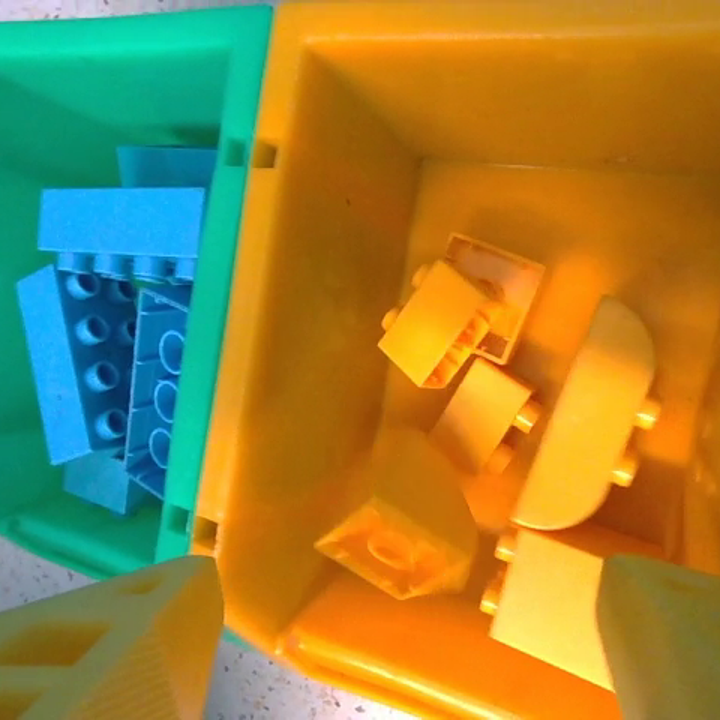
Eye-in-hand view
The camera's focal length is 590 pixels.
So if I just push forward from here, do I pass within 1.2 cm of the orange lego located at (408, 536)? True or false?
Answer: False
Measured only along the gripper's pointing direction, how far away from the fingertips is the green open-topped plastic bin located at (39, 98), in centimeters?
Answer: 14.0 cm
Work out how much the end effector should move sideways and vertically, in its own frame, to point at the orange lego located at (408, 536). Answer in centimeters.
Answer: 0.1 cm right, then 2.5 cm down
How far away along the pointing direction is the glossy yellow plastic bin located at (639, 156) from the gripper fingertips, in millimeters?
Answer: 99 mm
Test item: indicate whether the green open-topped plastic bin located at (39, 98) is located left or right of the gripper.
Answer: Left
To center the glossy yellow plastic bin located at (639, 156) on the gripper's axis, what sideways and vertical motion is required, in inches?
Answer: 2.5 in right, then 2.1 in up
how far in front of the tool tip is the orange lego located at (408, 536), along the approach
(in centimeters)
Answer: 3.8 cm
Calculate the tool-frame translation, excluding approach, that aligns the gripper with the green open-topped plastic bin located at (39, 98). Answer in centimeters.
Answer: 11.9 cm left, then 6.7 cm up
